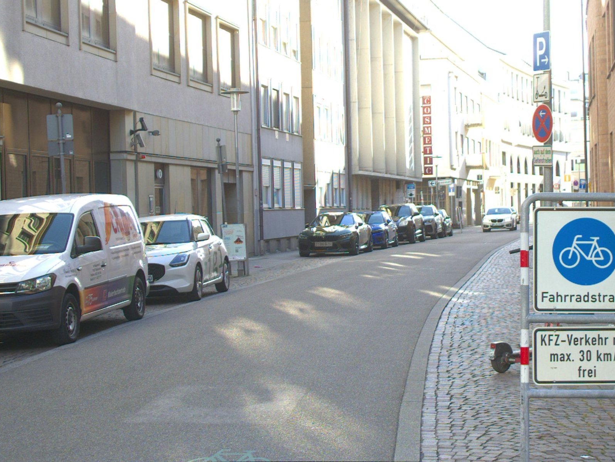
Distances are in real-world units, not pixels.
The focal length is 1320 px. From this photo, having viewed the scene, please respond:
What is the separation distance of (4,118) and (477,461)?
16880 millimetres

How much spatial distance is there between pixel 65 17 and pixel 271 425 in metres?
18.3

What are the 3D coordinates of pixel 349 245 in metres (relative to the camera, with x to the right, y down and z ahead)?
(1.33, 0.46, 41.94)

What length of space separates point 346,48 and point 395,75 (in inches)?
521

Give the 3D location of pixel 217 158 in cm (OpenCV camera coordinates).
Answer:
(-251, -201, 3685)

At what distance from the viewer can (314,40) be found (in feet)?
169

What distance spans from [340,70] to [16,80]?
32086 millimetres

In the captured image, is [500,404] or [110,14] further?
[110,14]

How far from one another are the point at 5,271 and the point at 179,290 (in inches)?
264

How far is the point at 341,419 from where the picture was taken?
31.5 ft

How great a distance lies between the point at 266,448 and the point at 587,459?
203cm

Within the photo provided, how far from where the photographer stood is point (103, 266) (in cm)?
1657

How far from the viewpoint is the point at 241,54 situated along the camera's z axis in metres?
40.7

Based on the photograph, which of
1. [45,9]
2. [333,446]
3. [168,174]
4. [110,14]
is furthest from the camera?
[168,174]

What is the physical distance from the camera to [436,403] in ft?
34.1

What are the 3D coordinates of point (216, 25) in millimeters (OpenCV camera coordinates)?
(-2592, -5844, 37663)

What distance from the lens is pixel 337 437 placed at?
902 centimetres

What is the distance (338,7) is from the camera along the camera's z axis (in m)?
54.6

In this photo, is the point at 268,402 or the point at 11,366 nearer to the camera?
the point at 268,402

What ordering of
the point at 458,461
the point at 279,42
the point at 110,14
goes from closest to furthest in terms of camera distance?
1. the point at 458,461
2. the point at 110,14
3. the point at 279,42

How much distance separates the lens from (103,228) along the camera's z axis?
669 inches

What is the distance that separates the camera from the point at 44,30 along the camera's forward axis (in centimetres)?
2484

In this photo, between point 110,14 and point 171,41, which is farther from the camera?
point 171,41
